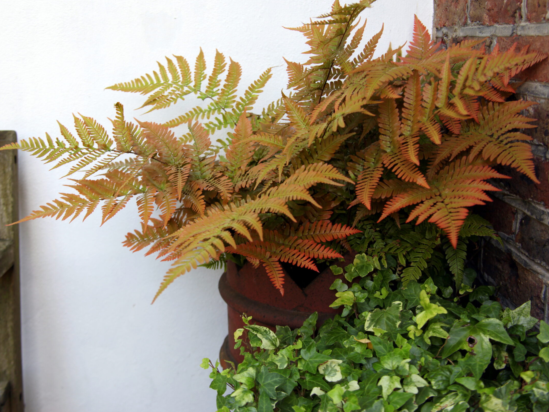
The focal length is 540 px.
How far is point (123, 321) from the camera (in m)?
1.45
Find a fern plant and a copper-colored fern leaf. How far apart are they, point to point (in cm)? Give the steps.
Fern plant: at (303, 150), depth ~ 95.1 cm
Copper-colored fern leaf: at (447, 196), depth ~ 83.4 cm
Gap across the image ~ 22.6 cm
Depth gap = 95.1 - 83.4 = 11.7 cm
Total distance = sqrt(gap across the image**2 + depth gap**2) = sqrt(22.6**2 + 11.7**2) = 25.4 cm
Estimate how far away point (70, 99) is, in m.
1.34
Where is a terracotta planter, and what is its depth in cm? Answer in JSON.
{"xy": [271, 301], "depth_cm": 103.0}
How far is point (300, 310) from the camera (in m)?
1.01
